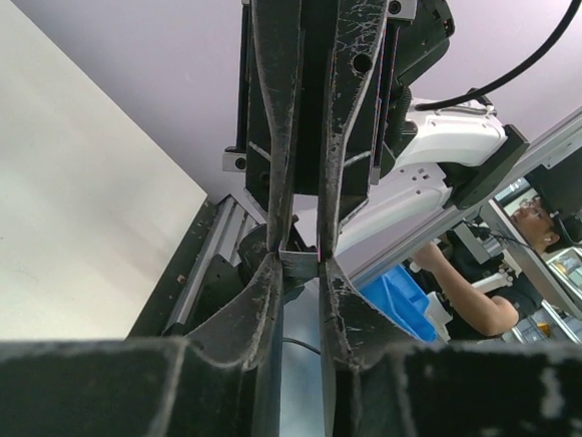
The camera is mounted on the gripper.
Given 990 mm, is the spot at (36, 101) nearer the camera than that? yes
How far does the camera sit from the spot at (144, 301)? A rough figure will do. Answer in a sentence. In this image, the depth of the spot at (144, 301) is roughly 468 mm.
dist the spot at (144, 301) to the spot at (136, 162)? A rough figure will do. Answer in a sentence. A string stretched from the spot at (144, 301) to the spot at (136, 162) would measure 250 mm.
